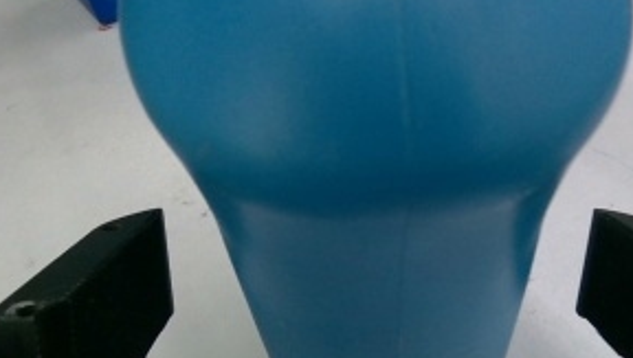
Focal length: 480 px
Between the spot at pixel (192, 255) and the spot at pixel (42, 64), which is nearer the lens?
spot at pixel (192, 255)
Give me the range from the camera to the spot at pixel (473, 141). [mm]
36
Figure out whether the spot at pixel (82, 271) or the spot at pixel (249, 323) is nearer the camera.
spot at pixel (82, 271)
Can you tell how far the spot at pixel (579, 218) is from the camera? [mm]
215
